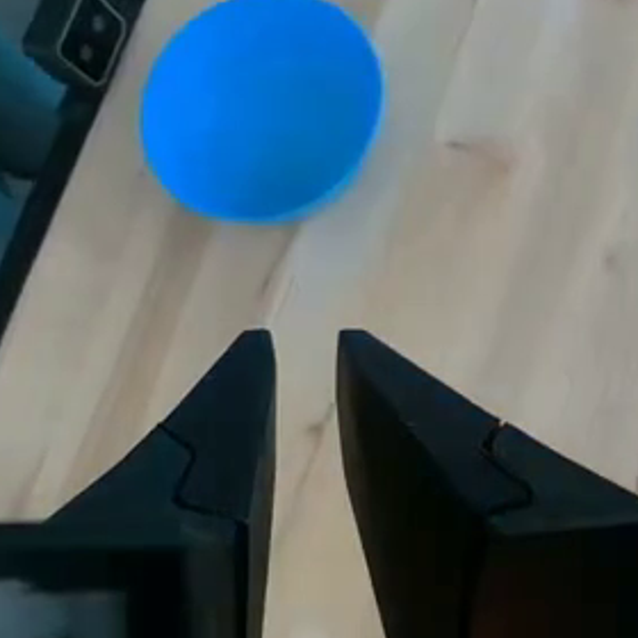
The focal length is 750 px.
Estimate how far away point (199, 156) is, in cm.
39.3
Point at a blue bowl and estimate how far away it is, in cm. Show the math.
Pixel: (265, 85)
Endpoints: (144, 107), (379, 107)
Apparent span = 379 - 144 = 235 px
Physical span ≈ 11.6 cm
Depth = focal length × physical span / apparent span = 750 × 11.6 / 235 = 37.0 cm
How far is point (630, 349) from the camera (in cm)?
32.2
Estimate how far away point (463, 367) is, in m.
0.340
